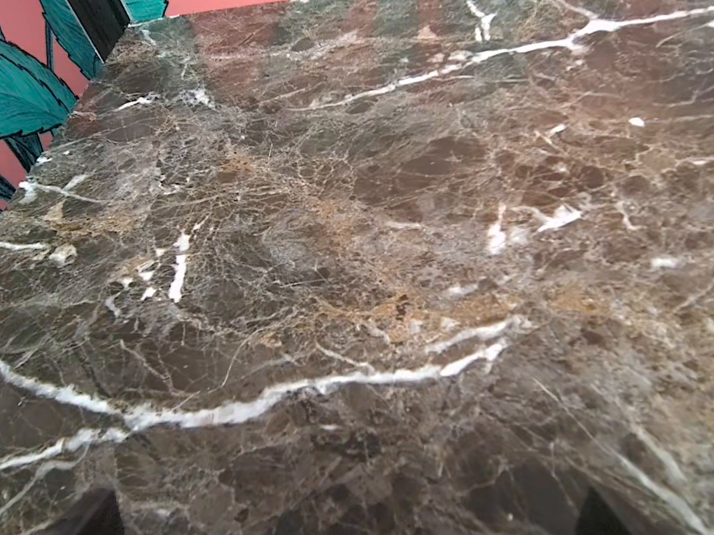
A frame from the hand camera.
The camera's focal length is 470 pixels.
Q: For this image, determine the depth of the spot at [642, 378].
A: ~16.6 centimetres
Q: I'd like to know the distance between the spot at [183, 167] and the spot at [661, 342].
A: ~24.6 centimetres
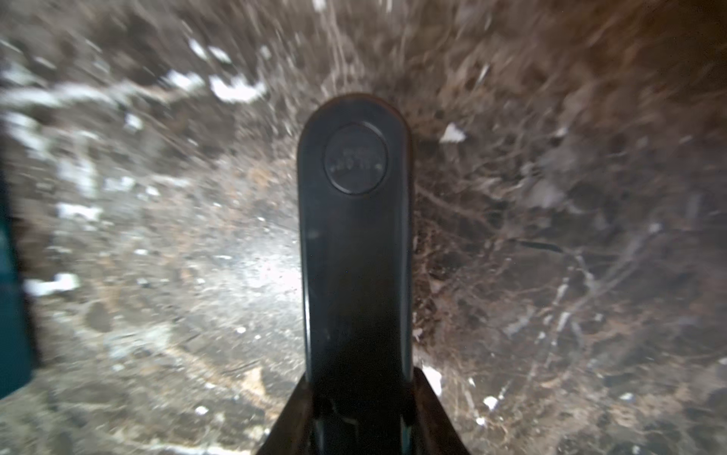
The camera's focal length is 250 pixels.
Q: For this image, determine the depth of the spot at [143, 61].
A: ~10.2 centimetres
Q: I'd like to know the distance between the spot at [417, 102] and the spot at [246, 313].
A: ~11.3 centimetres
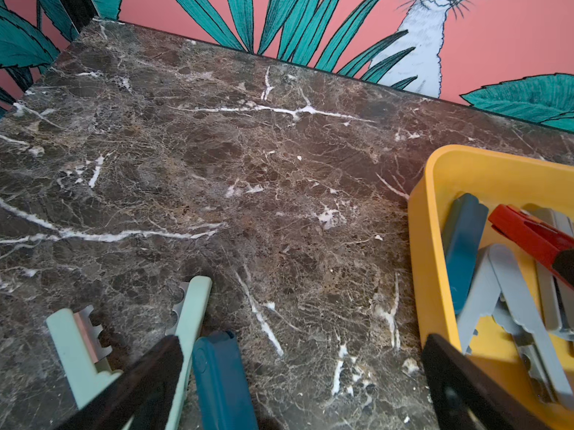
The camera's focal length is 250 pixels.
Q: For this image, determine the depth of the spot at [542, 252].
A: ~19.8 centimetres
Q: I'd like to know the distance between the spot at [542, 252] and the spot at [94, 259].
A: ~40.3 centimetres
